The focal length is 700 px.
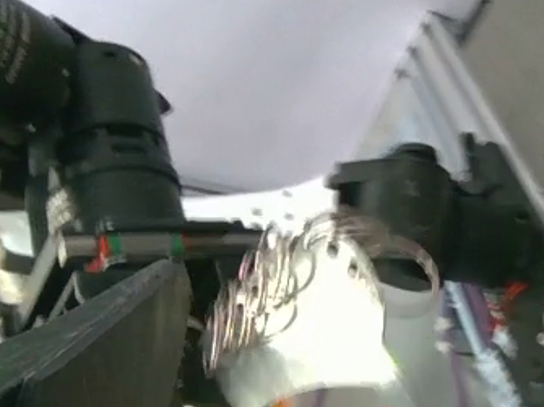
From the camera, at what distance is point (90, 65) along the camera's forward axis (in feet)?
1.042

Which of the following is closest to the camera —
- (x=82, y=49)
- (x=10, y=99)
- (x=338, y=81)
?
(x=10, y=99)

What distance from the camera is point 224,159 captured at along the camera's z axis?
2.658 ft

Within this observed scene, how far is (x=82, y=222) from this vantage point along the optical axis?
10.70 inches

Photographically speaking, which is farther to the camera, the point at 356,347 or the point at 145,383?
the point at 356,347

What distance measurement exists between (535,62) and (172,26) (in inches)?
13.74

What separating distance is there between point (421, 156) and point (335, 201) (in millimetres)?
64

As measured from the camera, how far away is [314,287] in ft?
0.678

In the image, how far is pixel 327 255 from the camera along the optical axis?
20.6cm

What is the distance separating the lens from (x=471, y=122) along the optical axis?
23.81 inches

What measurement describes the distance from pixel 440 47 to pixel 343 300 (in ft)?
1.784

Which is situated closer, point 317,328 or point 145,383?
point 145,383

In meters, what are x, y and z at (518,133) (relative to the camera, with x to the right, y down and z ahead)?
(0.198, -0.056, 0.540)

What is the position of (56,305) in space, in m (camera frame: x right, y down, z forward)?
(-0.078, 0.038, 0.273)

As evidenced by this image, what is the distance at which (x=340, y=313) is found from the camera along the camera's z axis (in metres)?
0.200

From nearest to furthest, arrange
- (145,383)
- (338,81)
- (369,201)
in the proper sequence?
(145,383) → (369,201) → (338,81)

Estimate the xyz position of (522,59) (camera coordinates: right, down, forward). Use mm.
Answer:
(206, -119, 554)

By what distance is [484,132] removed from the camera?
58.4 centimetres

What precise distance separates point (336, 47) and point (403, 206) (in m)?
0.345

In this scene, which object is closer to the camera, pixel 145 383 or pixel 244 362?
pixel 145 383

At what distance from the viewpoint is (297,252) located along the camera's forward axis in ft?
0.699

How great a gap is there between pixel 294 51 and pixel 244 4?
2.87 inches

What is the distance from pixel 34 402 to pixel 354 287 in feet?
0.397
